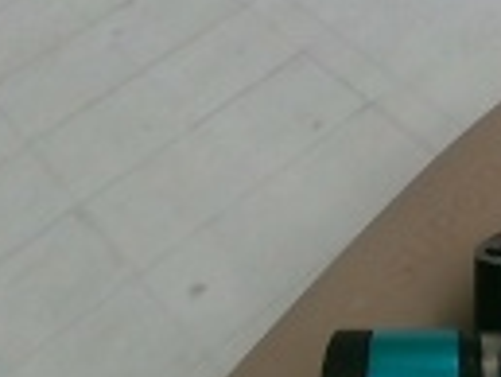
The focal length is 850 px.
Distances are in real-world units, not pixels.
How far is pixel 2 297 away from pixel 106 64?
5.1 cm

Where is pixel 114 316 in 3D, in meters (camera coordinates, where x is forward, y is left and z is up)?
(0.135, 0.020, -0.020)

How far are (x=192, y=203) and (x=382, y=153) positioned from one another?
32mm

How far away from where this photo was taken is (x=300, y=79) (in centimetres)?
15.6

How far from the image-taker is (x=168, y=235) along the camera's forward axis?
0.142 metres

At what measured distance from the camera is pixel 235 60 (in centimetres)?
16.3

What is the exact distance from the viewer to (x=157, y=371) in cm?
12.7

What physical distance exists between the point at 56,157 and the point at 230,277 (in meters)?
0.044

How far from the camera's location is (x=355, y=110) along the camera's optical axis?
0.147 m

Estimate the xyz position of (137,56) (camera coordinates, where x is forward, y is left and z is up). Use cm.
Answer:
(17.2, 2.0, 2.4)

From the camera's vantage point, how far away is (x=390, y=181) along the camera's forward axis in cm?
13.6

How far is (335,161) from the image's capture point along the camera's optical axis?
5.57 inches

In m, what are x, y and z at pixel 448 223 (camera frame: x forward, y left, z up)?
(0.098, -0.023, -0.004)

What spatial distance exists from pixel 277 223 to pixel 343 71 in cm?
3.4

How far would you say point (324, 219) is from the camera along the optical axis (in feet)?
0.442

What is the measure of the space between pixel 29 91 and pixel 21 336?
0.176 feet

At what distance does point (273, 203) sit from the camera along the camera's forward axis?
0.459ft
